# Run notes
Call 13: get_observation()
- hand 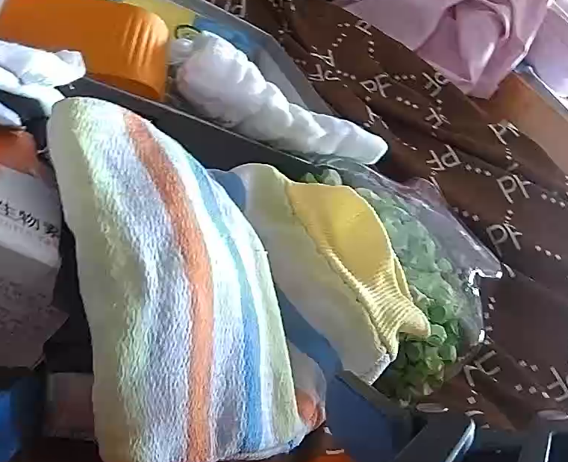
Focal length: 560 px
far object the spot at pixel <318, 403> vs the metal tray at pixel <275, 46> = metal tray at pixel <275, 46>
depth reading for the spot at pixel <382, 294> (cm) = 23.9
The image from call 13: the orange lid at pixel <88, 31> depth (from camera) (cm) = 24.4
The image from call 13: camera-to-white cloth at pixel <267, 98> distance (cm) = 28.2
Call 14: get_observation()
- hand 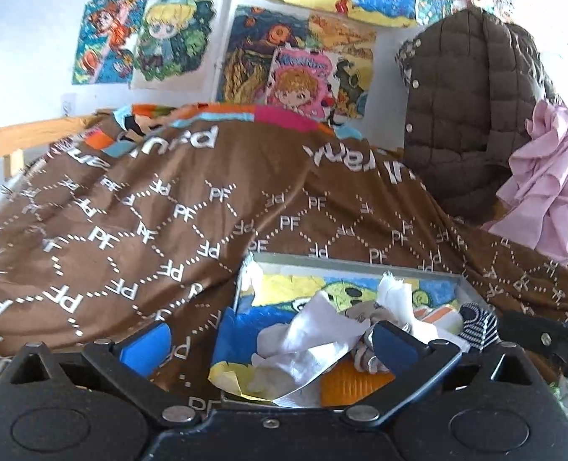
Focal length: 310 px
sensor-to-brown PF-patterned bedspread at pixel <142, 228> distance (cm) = 40.5
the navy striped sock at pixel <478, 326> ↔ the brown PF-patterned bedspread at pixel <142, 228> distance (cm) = 42.3
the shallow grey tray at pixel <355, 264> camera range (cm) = 46.2
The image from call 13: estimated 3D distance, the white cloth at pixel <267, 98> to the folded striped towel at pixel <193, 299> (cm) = 15.7
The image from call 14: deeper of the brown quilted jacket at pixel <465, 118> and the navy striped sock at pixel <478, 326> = brown quilted jacket
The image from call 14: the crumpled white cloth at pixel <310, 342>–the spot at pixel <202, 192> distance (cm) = 35.0
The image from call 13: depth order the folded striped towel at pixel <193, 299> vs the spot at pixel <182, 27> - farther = spot at pixel <182, 27>
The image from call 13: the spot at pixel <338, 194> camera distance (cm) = 26.3
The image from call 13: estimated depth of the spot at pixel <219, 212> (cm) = 18.2
